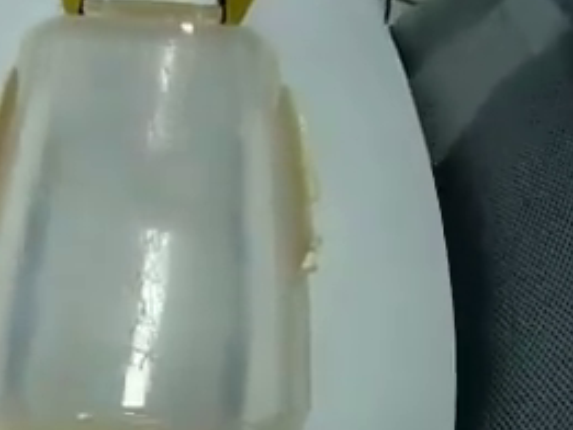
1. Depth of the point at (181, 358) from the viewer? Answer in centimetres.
16.6cm.
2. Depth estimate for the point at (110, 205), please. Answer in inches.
7.1in.
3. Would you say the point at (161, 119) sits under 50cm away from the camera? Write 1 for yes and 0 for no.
1
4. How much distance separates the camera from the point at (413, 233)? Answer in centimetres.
29.5cm.
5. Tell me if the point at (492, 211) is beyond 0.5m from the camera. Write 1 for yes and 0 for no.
0
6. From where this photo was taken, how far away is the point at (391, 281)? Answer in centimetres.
27.0cm.
